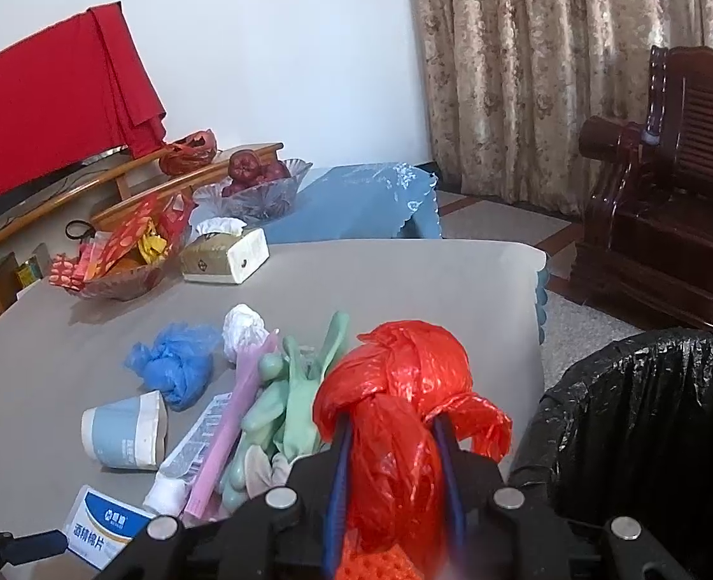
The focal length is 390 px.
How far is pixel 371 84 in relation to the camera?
2.18m

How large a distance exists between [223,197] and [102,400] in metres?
0.45

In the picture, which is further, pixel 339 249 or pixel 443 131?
pixel 443 131

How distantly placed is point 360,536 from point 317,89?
2259 millimetres

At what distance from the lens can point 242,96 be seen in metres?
1.76

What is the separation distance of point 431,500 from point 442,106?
2.58m

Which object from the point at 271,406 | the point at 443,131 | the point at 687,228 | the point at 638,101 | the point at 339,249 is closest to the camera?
the point at 271,406

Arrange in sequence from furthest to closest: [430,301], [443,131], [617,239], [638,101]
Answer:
[443,131] → [638,101] → [617,239] → [430,301]

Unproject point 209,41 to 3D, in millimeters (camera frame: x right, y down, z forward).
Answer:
(-746, -1233, 1537)

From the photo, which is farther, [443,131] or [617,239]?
[443,131]

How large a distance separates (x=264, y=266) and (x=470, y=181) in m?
2.01

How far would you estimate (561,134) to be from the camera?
167.9cm

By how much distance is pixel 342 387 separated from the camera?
0.374ft

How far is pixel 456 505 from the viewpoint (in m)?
0.07

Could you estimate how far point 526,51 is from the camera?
5.419 feet

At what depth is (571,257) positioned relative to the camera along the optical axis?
1454 millimetres

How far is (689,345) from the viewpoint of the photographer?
233 millimetres

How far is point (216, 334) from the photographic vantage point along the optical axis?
1.237ft

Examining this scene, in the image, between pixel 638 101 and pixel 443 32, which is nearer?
pixel 638 101

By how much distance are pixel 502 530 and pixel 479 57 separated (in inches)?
92.11

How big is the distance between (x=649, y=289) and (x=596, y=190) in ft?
1.16

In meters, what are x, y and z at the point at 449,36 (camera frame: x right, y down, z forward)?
(0.521, -1.583, 1.995)

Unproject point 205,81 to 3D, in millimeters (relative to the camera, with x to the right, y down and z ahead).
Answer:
(-749, -1027, 1611)
